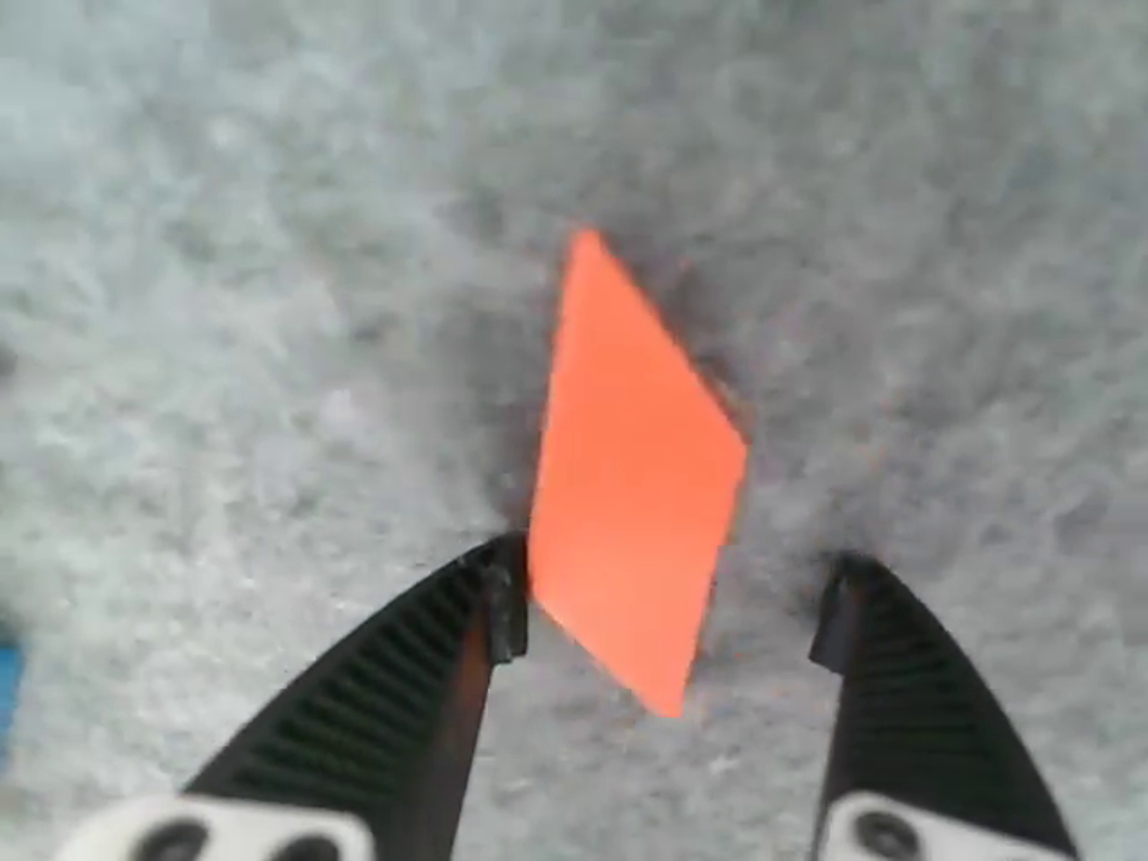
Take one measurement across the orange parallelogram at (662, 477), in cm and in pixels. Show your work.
Physical size ≈ 2.7 cm
Endpoints: (539, 461), (740, 488)
Size in the image = sqrt((740 - 539)^2 + (488 - 461)^2) = 203 px
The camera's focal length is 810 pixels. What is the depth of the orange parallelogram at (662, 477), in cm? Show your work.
Depth = focal length * physical size / size in the image = 810 * 2.7 / 203 = 10.8 cm
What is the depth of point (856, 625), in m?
0.11
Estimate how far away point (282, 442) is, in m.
0.12
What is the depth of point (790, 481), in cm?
11.5
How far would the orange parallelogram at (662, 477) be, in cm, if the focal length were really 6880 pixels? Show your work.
Depth = focal length * physical size / size in the image = 6880 * 2.7 / 203 = 91.5 cm
